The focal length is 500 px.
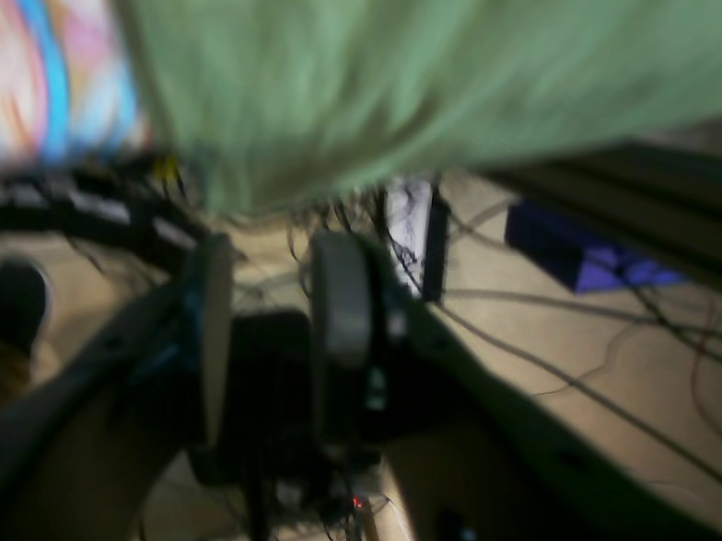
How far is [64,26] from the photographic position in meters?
0.108

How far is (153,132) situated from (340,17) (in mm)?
53

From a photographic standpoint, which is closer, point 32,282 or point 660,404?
point 32,282

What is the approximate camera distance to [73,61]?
0.366 ft

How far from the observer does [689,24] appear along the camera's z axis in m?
0.141

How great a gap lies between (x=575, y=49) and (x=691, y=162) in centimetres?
29.0

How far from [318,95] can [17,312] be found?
912mm

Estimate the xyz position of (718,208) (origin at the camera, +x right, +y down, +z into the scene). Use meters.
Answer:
(0.220, -0.038, 0.348)

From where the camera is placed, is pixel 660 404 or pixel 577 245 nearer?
pixel 577 245

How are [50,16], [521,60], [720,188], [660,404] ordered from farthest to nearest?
[660,404]
[720,188]
[521,60]
[50,16]

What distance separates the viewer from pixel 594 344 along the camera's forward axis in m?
1.226

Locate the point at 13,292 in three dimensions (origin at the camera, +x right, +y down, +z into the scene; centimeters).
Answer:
(-61.4, 3.7, 80.3)

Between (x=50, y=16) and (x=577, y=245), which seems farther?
(x=577, y=245)

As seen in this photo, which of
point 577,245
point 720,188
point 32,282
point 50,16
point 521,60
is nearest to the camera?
point 50,16

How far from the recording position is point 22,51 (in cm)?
10.8

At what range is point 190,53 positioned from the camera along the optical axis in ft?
0.381

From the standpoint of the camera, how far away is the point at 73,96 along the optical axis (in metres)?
0.114

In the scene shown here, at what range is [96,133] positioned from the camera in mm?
118

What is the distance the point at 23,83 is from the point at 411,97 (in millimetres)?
94

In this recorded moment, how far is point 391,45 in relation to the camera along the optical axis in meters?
0.125

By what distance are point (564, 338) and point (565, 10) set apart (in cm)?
116.3

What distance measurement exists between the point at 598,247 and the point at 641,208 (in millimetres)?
45

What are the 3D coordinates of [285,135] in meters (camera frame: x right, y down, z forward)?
(-0.020, -0.035, 0.131)
